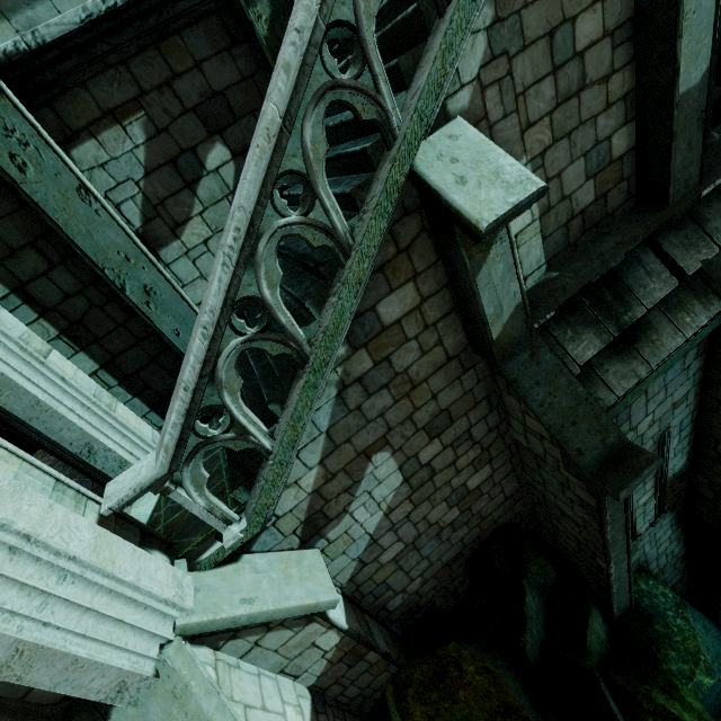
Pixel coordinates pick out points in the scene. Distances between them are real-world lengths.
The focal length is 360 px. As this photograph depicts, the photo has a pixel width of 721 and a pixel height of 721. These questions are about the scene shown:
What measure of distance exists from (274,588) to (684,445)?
7640mm

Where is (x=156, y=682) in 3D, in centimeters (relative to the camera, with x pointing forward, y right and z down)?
(325, -184, 290)

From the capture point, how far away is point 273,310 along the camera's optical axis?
130 inches

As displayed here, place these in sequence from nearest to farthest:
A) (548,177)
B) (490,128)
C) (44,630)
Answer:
(44,630) → (490,128) → (548,177)

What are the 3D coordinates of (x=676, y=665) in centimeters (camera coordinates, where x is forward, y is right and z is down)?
(730, 640, 617)

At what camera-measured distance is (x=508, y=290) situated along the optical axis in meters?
4.07

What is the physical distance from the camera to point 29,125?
152 inches

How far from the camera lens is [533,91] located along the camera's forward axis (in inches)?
146

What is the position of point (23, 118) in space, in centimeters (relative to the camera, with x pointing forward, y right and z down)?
(381, -357, -255)

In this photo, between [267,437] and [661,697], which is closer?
[267,437]

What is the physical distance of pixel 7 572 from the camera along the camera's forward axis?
8.25 ft

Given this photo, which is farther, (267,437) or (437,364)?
(437,364)

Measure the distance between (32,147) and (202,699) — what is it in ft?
19.1

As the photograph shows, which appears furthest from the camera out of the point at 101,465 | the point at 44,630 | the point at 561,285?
the point at 101,465

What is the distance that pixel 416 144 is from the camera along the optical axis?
126 inches

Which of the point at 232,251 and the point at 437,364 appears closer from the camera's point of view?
the point at 232,251

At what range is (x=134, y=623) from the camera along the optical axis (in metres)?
3.14

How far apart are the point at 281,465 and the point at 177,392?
136 centimetres

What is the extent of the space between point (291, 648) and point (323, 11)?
6384mm

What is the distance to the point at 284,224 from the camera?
307cm

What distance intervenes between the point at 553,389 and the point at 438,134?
3.15 meters

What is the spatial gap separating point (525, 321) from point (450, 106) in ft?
8.03

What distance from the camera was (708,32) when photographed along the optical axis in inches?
152
